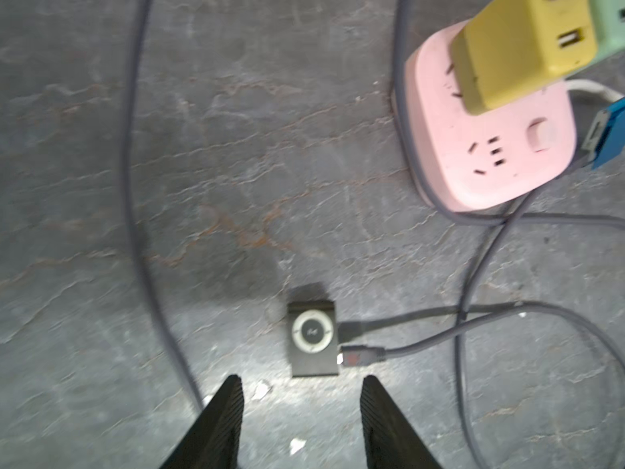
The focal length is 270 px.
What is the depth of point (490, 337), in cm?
19.0
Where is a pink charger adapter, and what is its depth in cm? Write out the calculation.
Pixel: (490, 156)
Edges: (411, 131), (567, 91)
Apparent size = sqrt((567 - 411)^2 + (131 - 91)^2) = 161 px
Real size ≈ 9.6 cm
Distance = focal length * real size / apparent size = 270 * 9.6 / 161 = 16.1 cm
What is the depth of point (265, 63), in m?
0.155
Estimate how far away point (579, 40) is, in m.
0.105
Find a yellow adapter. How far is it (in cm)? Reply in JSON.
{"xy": [525, 42], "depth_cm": 11.0}
